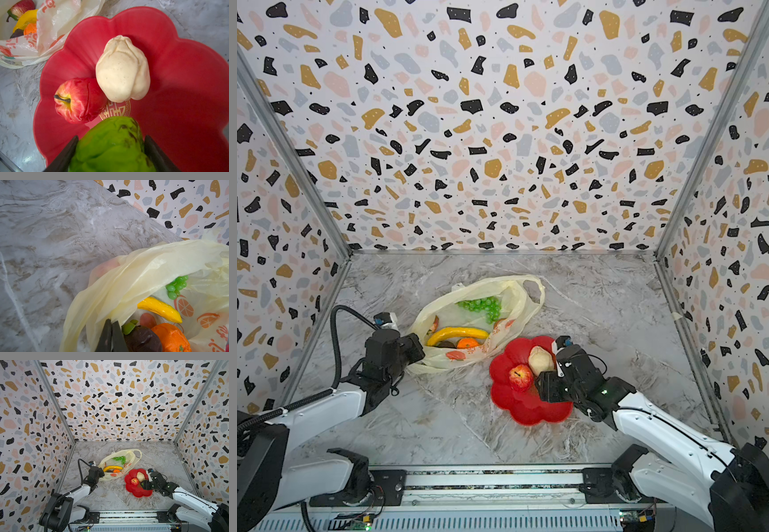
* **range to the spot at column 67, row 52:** 6.3 inches
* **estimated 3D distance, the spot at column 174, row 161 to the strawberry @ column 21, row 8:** 16.7 inches
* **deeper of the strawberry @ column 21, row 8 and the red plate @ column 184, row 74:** The strawberry
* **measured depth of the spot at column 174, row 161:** 4.4 inches
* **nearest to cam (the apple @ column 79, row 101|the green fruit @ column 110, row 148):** The green fruit
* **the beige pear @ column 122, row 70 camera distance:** 3.9 inches
